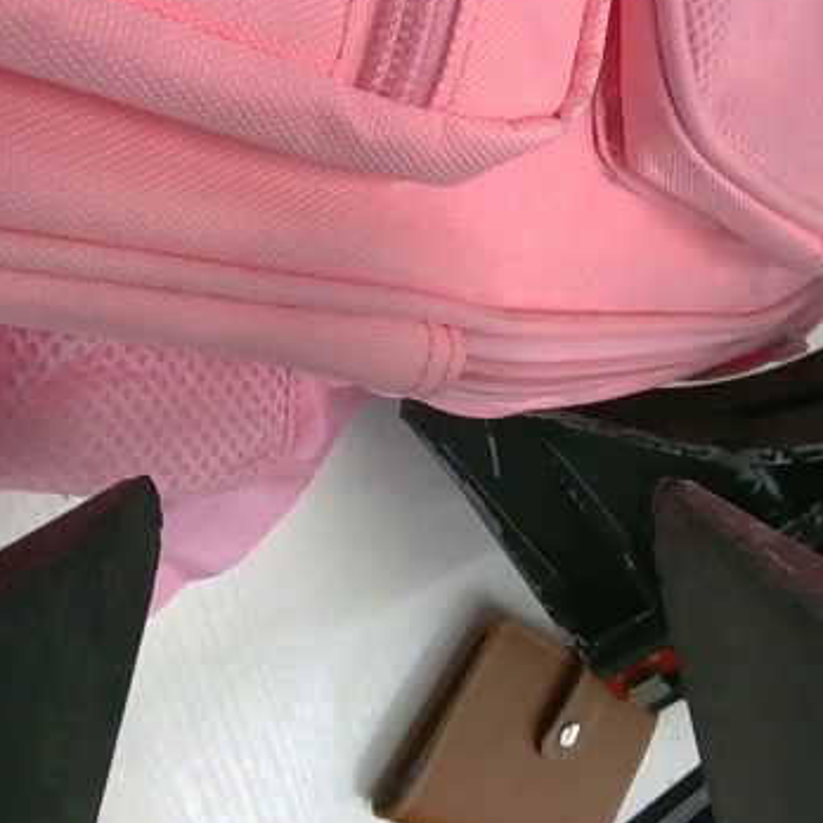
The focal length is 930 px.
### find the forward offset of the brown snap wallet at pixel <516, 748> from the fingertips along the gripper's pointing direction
Something like 3.4 centimetres.

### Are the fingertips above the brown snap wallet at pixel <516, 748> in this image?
Yes.

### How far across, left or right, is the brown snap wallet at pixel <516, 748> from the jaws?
Best guess: 4.1 centimetres right.

